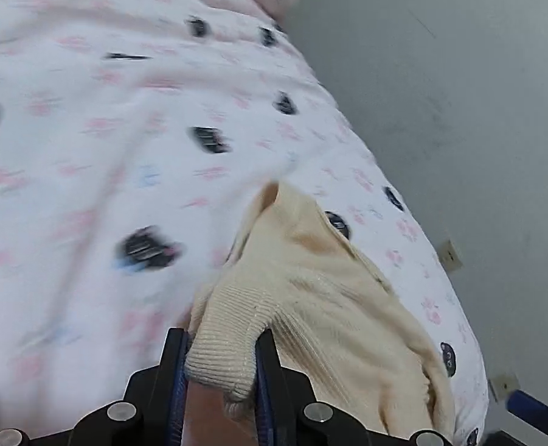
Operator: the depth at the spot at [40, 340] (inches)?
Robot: 4.8in
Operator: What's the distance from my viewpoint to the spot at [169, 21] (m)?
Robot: 0.343m
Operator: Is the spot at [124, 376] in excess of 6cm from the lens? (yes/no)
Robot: Yes
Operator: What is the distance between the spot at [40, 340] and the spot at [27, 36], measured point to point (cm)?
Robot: 23.4cm
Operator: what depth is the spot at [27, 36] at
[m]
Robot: 0.214m
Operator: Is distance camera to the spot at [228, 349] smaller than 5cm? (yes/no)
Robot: No
